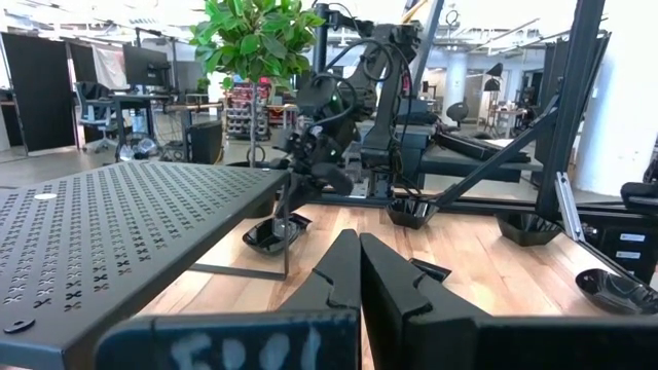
As seen in the photo, which lies farther from the camera: point column 522, row 38 or point column 256, row 187? -> point column 522, row 38
Estimate the camera's range to point column 557, row 257. Report lengths in m. -> 0.55
What is the distance between the camera and point column 525, row 51? Report lengths in m. -> 3.64
